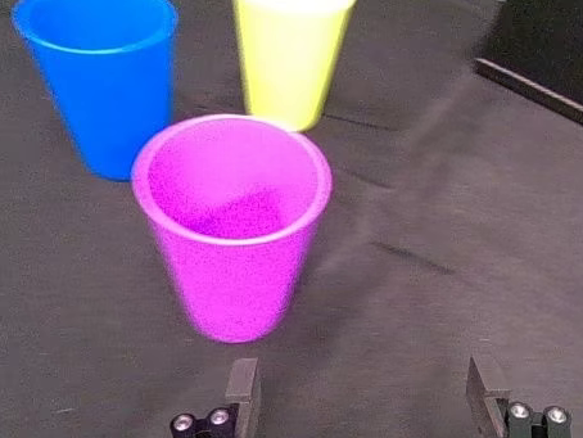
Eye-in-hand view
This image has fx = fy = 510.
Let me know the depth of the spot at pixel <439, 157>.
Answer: 325 mm or so.
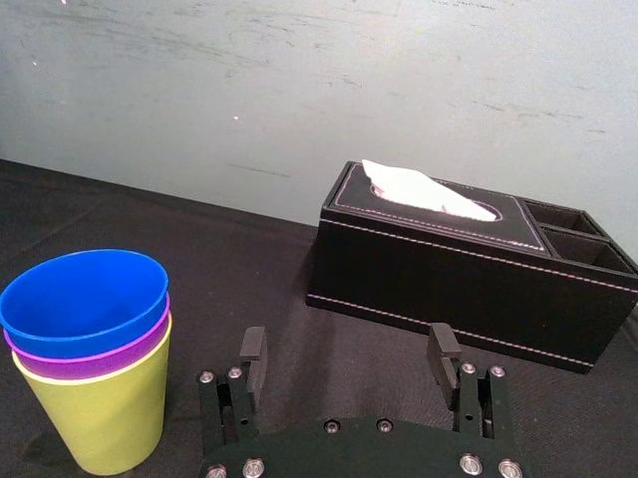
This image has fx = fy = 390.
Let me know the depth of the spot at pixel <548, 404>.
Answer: 287 mm or so.
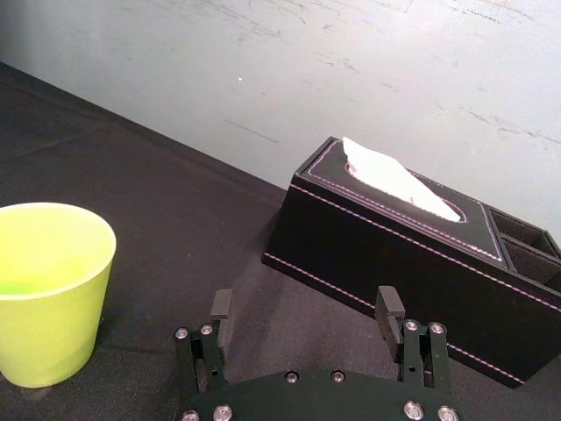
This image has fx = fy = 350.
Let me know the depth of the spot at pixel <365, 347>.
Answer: 273 mm or so.
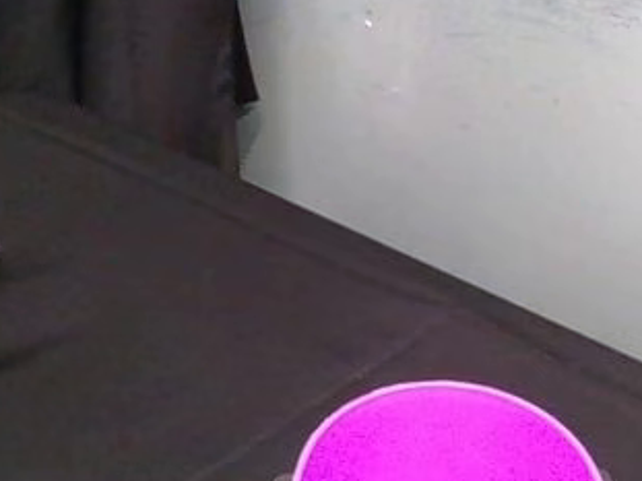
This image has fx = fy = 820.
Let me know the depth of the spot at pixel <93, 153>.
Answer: 735 mm or so.
